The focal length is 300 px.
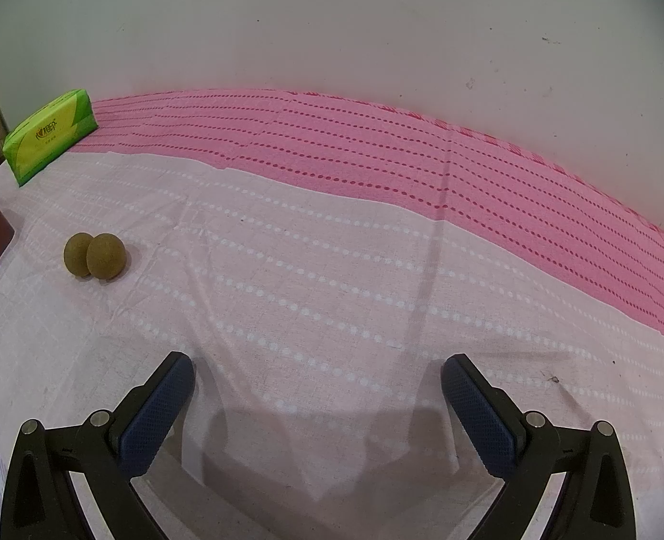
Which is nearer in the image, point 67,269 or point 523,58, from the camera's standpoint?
point 67,269

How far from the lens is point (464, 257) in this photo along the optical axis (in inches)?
5.78

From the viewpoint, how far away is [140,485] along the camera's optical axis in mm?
74

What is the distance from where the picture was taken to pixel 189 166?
191 mm

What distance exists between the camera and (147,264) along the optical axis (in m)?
0.138

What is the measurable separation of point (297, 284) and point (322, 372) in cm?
4.3

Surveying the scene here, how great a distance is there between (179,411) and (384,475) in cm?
8.2

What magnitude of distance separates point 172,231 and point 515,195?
0.773 ft

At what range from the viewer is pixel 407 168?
193mm

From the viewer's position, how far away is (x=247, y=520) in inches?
2.88

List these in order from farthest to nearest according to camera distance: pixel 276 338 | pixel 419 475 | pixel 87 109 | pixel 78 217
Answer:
pixel 87 109 > pixel 78 217 > pixel 276 338 > pixel 419 475

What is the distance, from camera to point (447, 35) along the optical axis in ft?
0.595

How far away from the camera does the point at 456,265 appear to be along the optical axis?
14.3cm

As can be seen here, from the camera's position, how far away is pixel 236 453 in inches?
3.50

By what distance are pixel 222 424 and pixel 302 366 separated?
4.0cm

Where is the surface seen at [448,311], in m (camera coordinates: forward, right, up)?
(0.127, 0.054, -0.019)

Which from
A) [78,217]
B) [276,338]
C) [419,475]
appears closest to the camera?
[419,475]

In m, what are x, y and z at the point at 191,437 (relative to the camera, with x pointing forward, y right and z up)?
(0.090, -0.053, -0.064)

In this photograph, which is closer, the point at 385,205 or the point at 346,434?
the point at 346,434

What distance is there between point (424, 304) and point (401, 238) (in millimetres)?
40

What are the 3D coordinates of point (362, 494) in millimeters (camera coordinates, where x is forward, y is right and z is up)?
(82, 12, -79)

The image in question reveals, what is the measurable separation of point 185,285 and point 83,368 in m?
0.071

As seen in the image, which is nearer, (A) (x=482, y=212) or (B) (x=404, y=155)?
(A) (x=482, y=212)
